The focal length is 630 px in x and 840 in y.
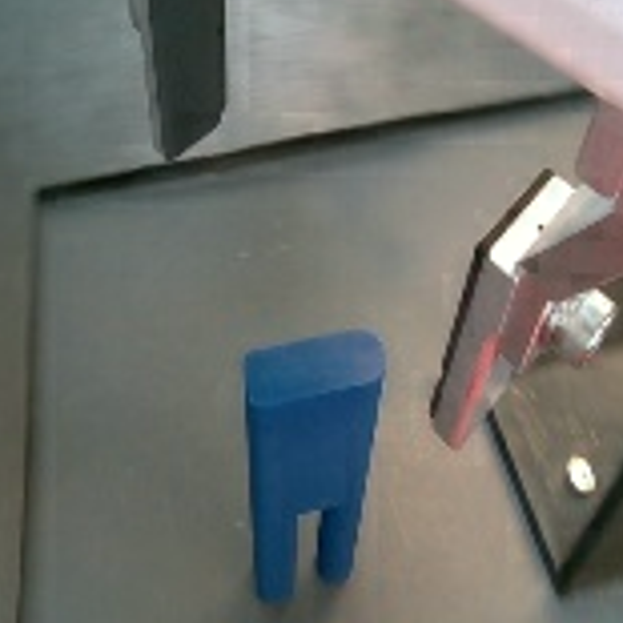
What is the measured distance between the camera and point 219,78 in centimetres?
16.0

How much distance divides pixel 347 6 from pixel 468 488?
223 mm

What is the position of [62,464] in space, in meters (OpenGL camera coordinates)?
(-0.110, -0.050, -0.268)

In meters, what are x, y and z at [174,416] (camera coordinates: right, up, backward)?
(-0.063, -0.036, -0.284)

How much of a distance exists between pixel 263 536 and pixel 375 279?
0.490ft

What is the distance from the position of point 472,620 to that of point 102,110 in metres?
0.273

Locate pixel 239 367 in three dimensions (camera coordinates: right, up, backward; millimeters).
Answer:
(-35, -20, -299)

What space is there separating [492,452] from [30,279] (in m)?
0.236

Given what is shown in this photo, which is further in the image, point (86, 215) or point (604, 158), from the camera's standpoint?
point (86, 215)

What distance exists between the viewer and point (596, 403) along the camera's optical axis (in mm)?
288

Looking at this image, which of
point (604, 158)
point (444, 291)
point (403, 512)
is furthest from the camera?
point (444, 291)

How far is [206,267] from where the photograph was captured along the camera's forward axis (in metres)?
0.333

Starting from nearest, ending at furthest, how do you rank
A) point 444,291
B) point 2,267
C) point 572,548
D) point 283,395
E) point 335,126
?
1. point 283,395
2. point 572,548
3. point 2,267
4. point 444,291
5. point 335,126

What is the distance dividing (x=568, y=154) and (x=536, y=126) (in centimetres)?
2.5

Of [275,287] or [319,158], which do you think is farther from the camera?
[319,158]

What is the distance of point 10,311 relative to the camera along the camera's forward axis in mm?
290

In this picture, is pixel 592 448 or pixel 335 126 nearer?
pixel 592 448

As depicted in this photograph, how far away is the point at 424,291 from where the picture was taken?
32.9cm

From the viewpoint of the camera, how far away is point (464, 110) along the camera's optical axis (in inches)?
15.72

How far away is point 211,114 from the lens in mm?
164

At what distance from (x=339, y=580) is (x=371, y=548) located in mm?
18

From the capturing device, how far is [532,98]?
40.9 cm

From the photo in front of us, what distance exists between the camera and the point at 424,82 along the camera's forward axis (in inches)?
15.33
